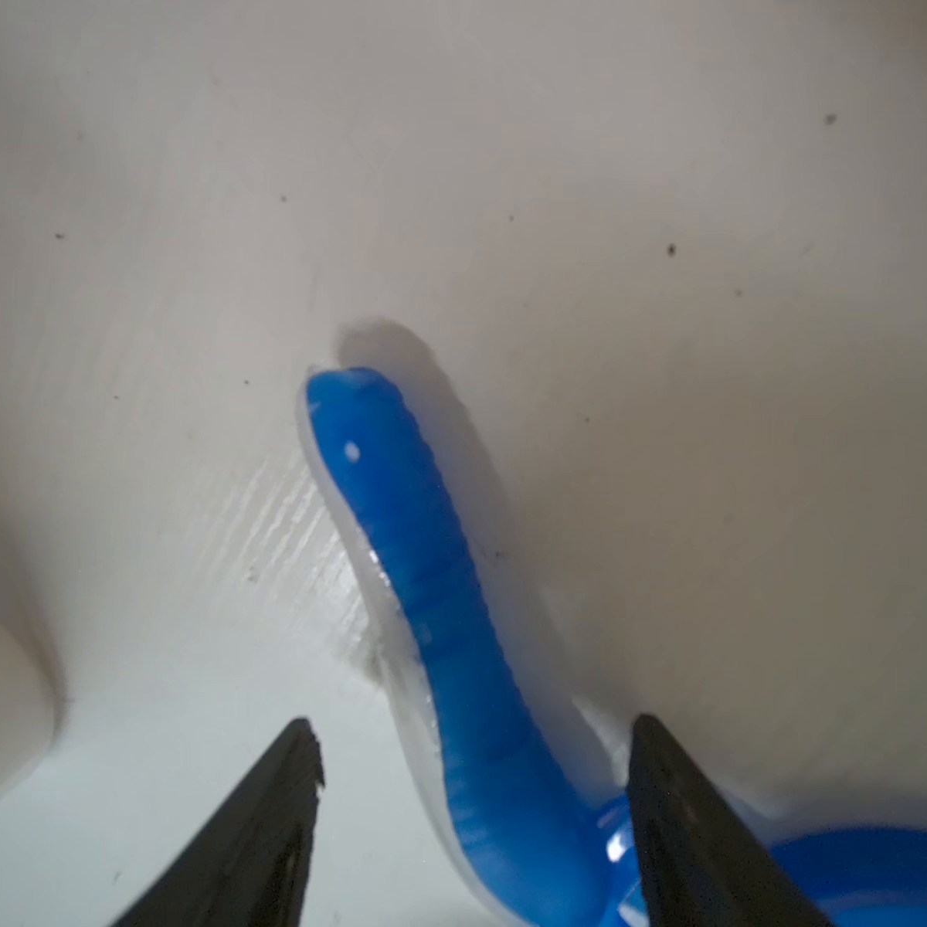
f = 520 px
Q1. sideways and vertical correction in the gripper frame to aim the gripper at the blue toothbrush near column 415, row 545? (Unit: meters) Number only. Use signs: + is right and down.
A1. [-0.009, -0.036]

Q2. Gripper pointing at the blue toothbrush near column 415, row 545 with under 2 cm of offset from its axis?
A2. no

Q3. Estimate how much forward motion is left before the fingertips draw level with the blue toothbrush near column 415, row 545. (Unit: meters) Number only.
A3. 0.009

